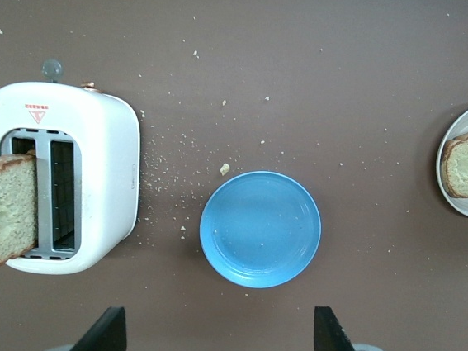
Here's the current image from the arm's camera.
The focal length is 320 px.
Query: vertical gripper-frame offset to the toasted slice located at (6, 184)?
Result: Just 57 mm up.
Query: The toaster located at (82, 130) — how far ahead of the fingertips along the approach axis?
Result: Close to 195 mm.
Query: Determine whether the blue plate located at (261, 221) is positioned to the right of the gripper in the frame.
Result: yes
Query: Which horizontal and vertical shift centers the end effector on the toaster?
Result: You'd go 164 mm left and 113 mm up.
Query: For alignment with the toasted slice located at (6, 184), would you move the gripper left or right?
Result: Hmm, left.
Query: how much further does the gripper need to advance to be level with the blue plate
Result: About 373 mm along the axis.
